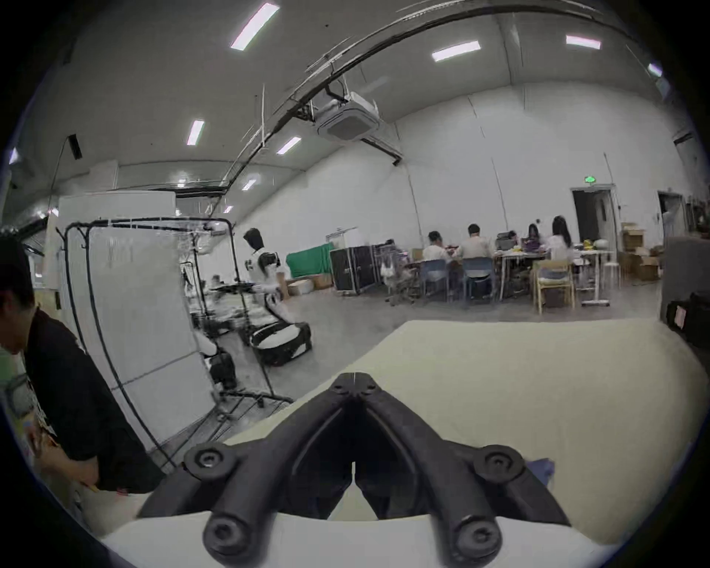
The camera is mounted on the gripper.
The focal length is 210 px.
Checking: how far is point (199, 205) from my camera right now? Approximately 7.30 m.
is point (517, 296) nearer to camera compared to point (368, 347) no
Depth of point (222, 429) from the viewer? Estimated at 1.11 m.
